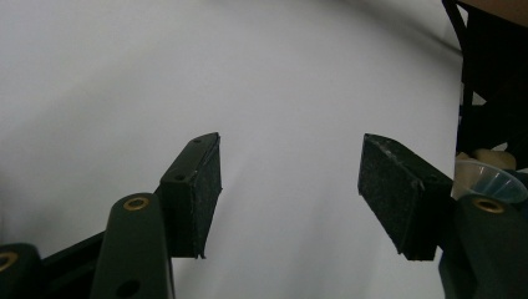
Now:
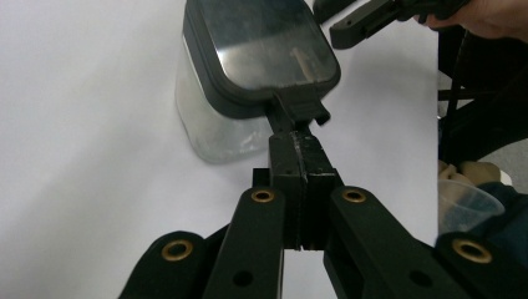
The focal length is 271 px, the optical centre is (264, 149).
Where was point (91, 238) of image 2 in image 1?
[111, 134]
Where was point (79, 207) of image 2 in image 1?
[103, 107]
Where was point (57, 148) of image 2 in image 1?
[90, 56]
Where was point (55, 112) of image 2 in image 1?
[91, 27]
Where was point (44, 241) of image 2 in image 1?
[70, 128]
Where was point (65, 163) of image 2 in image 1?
[95, 69]
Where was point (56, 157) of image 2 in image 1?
[88, 63]
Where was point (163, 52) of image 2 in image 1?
out of view
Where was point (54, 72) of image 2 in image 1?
out of view
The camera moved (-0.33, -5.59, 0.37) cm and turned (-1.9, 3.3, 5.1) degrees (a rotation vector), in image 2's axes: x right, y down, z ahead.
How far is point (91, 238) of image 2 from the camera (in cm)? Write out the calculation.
Match in image 1: (111, 134)
Lens distortion: small
With the camera's turn undone = (111, 134) rotated by (1.9, -3.3, -5.1) degrees = (88, 139)
Shift in y = 139 − 238 = -99 px
Pixels from centre = 139 − 149 = -10 px
Depth = (focal length × move down − pixels from centre × move ahead) ÷ shift = (271 × (-5.59) − (-10) × 0.37) ÷ (-99) = (-1514.89 − (-3.7)) ÷ (-99) = -1511.19 ÷ (-99) = 15.3 cm
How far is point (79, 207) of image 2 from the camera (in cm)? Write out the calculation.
Match in image 1: (103, 107)
Lens distortion: small
With the camera's turn undone = (103, 107) rotated by (1.9, -3.3, -5.1) degrees = (77, 112)
Shift in y = 112 − 207 = -95 px
Pixels from centre = 112 − 149 = -37 px
Depth = (focal length × move down − pixels from centre × move ahead) ÷ shift = (271 × (-5.59) − (-37) × 0.37) ÷ (-95) = (-1514.89 − (-13.69)) ÷ (-95) = -1501.2 ÷ (-95) = 15.8 cm
